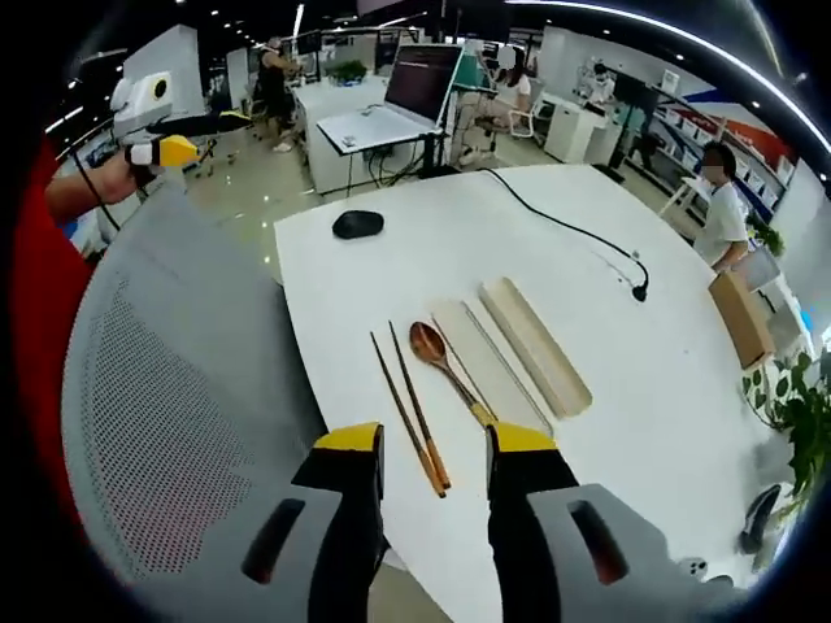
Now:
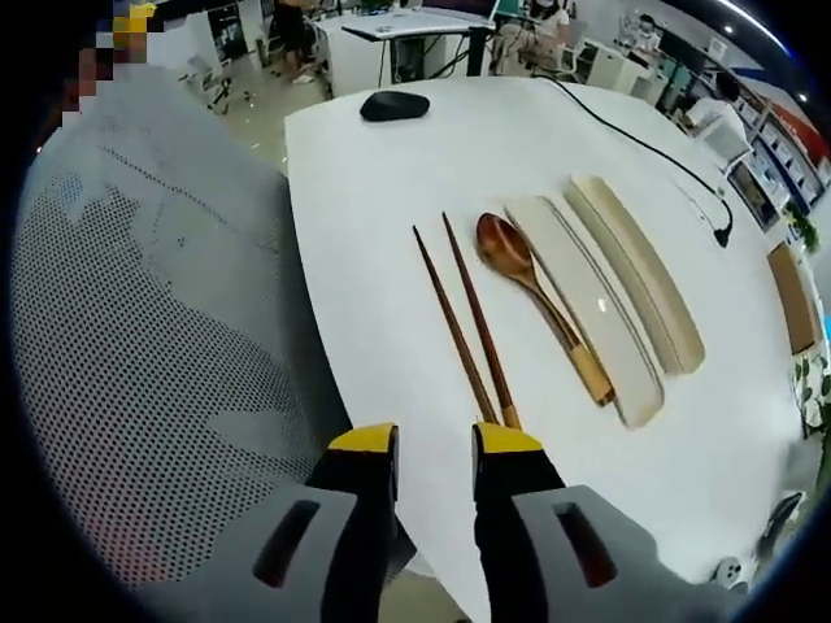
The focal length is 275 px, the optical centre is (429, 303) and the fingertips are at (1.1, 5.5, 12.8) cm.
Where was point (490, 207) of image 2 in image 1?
[421, 313]
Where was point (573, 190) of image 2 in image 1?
[484, 293]
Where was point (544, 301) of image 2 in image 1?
[452, 377]
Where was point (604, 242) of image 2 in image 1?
[504, 328]
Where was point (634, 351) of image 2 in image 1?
[523, 403]
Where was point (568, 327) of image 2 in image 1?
[468, 392]
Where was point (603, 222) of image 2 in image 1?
[502, 315]
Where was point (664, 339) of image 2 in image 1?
[550, 392]
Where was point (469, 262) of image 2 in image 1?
[405, 355]
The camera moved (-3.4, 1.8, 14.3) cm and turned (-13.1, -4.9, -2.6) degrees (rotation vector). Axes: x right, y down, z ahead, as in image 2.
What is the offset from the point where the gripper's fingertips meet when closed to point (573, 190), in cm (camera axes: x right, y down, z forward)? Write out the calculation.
Match in image 1: (484, 293)
Lens distortion: too large to triangulate
Depth ≈ 25.4 cm
Right of the camera ≈ 15.8 cm
Down from the camera ≈ -12.5 cm
From the fingertips = (right, down, depth) - fingertips = (15.8, -12.5, 25.4) - (1.1, 5.5, 12.8) = (14.7, -18.0, 12.6) cm
Between the fingers? no
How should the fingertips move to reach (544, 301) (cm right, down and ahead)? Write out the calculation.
Match in image 1: (452, 377)
Lens distortion: too large to triangulate
Depth ≈ 20.3 cm
Right of the camera ≈ 9.1 cm
Down from the camera ≈ -0.1 cm
From the fingertips = (right, down, depth) - fingertips = (9.1, -0.1, 20.3) - (1.1, 5.5, 12.8) = (8.0, -5.6, 7.5) cm
Between the fingers? no
